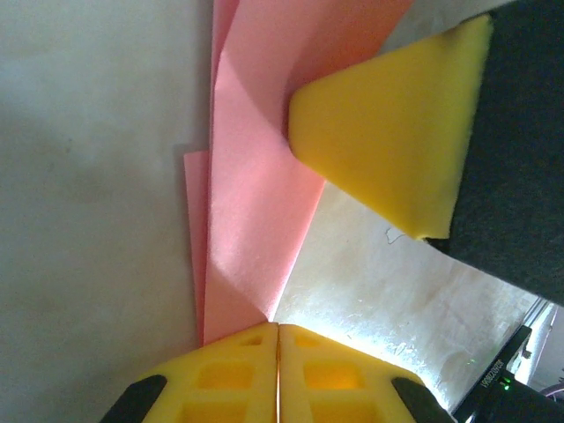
Depth to the point at (229, 164), please. [mm] 72
depth from camera for the point at (96, 226)
[mm] 60
Distance of the point at (213, 49) relative to the point at (211, 285), in mm? 48
